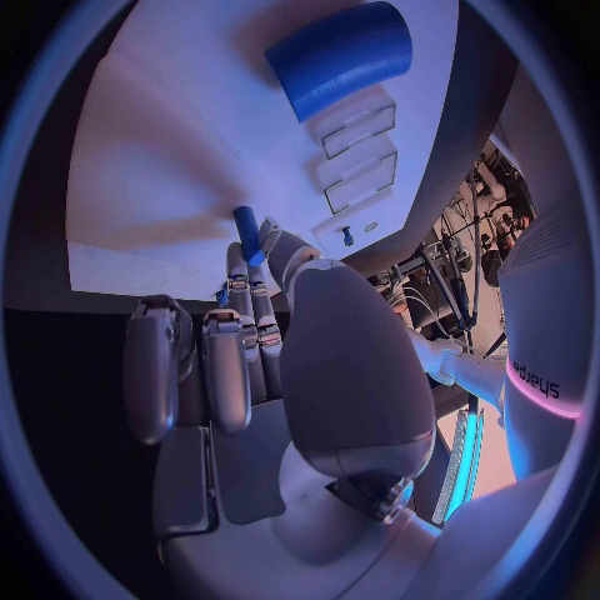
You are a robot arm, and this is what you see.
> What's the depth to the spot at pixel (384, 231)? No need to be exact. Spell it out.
Twenty-nine centimetres.
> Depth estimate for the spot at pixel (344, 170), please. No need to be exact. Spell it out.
Eleven centimetres.
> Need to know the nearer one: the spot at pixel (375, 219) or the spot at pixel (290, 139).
The spot at pixel (290, 139).
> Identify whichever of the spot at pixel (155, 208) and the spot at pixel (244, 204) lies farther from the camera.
The spot at pixel (244, 204).
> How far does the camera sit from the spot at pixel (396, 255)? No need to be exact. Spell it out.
Fifty-one centimetres.
